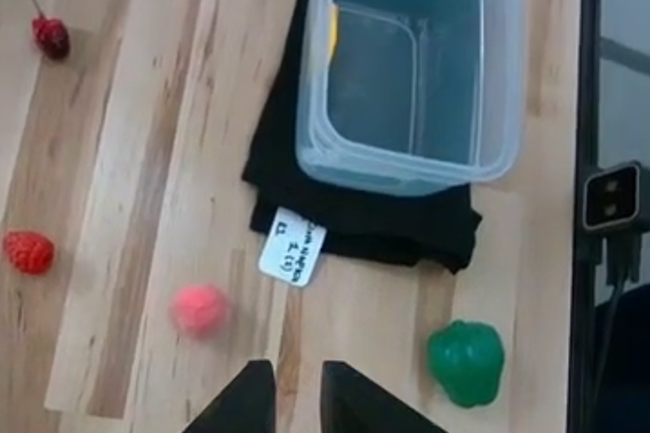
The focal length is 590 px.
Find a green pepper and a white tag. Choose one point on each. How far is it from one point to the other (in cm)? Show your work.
Green pepper: at (466, 361), depth ≈ 36.6 cm
White tag: at (296, 250), depth ≈ 38.1 cm
Difference in the image plane ≈ 12.6 cm
Depth difference = 38.1 - 36.6 = 1.5 cm
Distance = √(difference in the image plane² + depth difference²) = √(12.6² + 1.5²) = 12.7 cm
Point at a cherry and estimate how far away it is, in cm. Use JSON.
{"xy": [47, 37], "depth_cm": 34.5}
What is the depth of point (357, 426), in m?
0.081
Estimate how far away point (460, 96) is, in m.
0.386
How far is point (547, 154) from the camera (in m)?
0.463
